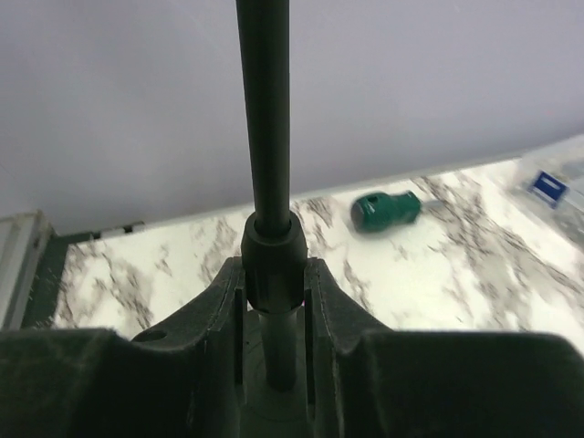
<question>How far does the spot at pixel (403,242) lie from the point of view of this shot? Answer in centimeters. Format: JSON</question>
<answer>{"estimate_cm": 31.1}</answer>
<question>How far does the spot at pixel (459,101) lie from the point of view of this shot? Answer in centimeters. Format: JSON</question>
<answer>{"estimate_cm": 38.0}</answer>
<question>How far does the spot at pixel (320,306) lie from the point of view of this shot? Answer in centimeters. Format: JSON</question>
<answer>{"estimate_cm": 9.3}</answer>
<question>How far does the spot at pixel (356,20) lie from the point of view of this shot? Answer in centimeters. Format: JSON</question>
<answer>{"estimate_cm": 29.1}</answer>
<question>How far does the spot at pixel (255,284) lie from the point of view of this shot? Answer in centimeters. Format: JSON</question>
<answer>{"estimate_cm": 13.0}</answer>
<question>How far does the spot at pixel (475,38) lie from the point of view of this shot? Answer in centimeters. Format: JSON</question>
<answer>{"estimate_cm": 33.4}</answer>
